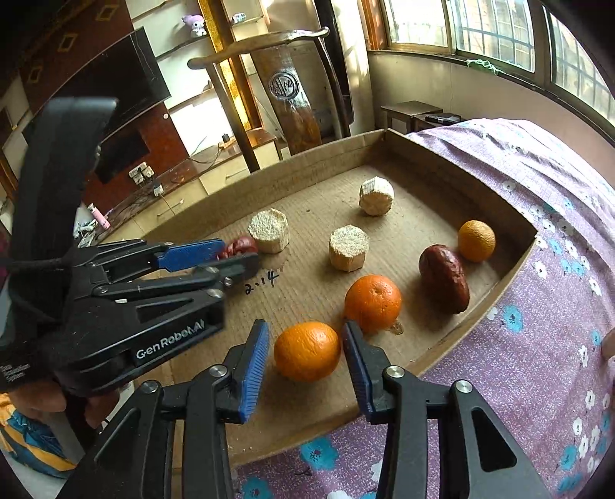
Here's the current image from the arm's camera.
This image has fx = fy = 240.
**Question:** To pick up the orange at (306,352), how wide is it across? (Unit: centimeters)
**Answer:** 3.1

